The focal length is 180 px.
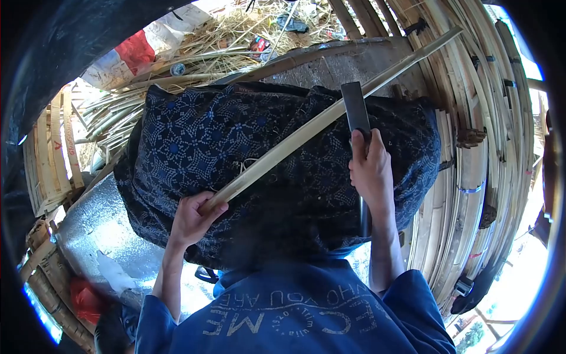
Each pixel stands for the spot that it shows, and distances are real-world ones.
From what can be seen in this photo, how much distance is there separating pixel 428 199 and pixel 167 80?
1134mm

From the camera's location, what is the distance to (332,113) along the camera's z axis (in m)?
0.280

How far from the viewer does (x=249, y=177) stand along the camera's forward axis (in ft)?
0.989

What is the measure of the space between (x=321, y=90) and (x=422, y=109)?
233 mm

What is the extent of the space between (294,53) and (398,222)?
1.532ft

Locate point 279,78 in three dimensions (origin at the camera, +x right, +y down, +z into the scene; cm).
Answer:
(-0.3, -23.7, 40.3)

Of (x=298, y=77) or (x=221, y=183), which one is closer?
(x=221, y=183)

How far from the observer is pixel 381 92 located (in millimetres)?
428

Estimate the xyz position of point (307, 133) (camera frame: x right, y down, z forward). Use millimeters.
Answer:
(43, -66, 285)

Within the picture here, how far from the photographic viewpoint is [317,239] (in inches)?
13.48

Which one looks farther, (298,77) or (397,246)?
(298,77)

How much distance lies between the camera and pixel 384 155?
24.2cm

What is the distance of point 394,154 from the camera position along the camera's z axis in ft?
0.877

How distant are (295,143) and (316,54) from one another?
0.959ft

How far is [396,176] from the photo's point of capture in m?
0.269

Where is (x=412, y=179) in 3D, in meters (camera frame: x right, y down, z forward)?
(0.235, 0.009, 0.262)

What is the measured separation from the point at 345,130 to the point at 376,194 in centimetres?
12.3

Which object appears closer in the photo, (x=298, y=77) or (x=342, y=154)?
(x=342, y=154)

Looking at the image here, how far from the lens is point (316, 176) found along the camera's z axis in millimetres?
332

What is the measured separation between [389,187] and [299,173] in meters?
0.160

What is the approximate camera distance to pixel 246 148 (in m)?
0.314
